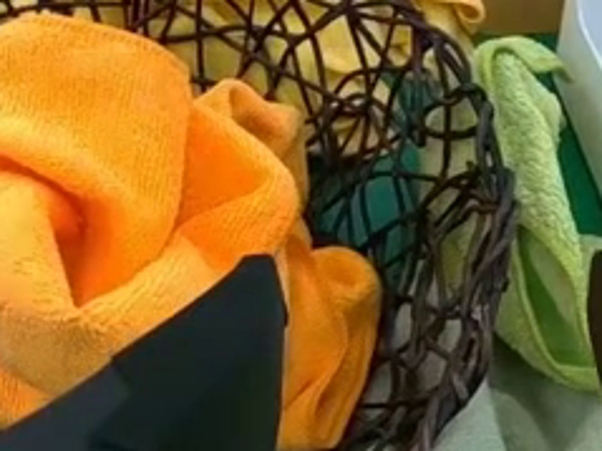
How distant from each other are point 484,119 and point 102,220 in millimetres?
146

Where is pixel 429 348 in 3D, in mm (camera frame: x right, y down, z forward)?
(49, 46, 308)

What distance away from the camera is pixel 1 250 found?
0.233 meters

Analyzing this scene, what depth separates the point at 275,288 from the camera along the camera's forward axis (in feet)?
0.319

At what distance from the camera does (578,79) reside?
0.421m

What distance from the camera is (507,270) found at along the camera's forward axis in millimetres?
263

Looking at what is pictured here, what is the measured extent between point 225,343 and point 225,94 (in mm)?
240

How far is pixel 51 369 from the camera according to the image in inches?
9.27

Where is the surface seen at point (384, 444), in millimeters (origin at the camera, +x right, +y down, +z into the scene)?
(31, 79, 301)

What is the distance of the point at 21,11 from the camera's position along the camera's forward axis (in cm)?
39.3

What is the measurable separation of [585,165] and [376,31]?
0.482ft

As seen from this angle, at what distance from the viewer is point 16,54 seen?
0.855 feet

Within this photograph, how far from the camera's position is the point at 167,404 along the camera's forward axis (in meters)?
0.068

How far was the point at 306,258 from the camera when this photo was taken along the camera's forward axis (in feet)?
1.042

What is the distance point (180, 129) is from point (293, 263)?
6.7 cm

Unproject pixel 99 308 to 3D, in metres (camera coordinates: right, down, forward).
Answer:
(-0.056, 0.023, 0.235)

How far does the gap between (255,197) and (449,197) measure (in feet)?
0.307
